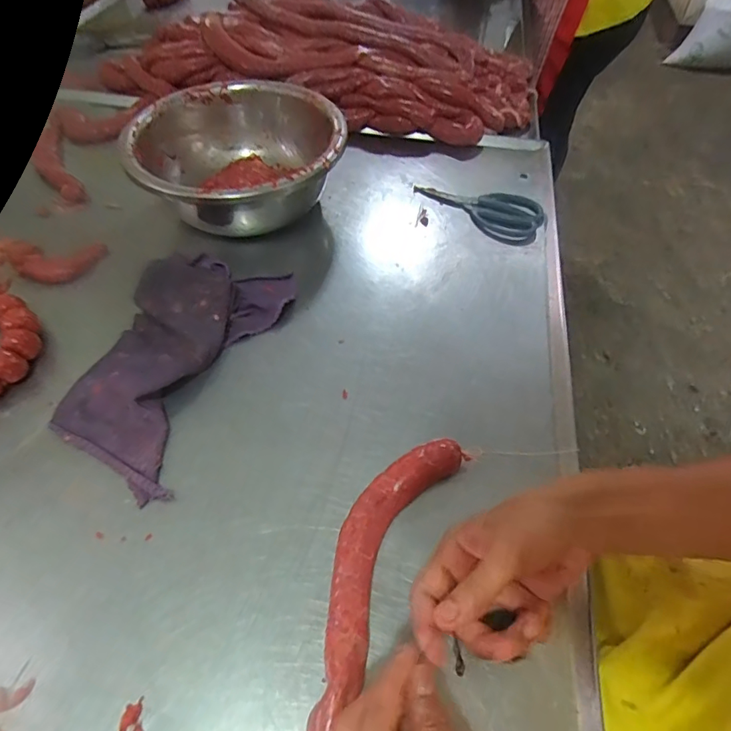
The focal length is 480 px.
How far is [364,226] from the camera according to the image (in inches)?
27.18

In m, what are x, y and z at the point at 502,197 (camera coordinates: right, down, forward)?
(0.206, -0.253, 0.725)

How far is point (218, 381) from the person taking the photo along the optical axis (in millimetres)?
522

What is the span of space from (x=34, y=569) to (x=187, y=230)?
432 mm

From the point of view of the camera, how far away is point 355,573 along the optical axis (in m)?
0.392

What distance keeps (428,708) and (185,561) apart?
24.5 centimetres

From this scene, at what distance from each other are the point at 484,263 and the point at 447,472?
0.319 m

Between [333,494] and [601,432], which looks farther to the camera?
[601,432]

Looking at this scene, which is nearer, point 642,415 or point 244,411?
point 244,411

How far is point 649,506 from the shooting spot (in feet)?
1.053

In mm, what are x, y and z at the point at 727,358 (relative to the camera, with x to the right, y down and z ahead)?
(1183, -23, 1580)

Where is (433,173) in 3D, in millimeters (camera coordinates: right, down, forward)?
(108, -303, 765)

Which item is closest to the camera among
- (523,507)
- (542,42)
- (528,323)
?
(523,507)

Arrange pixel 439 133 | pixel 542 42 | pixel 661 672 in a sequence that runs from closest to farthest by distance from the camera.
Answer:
1. pixel 661 672
2. pixel 439 133
3. pixel 542 42

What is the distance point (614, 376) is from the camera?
153.4 centimetres

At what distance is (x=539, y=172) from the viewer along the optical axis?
2.486 feet

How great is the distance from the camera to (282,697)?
36.3cm

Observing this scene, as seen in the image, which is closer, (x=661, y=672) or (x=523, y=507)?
(x=523, y=507)

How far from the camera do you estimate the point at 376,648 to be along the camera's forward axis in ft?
1.242

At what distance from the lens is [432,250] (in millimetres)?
667

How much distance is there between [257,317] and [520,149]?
553mm

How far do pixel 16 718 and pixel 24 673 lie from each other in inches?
1.11

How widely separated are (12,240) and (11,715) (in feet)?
1.821
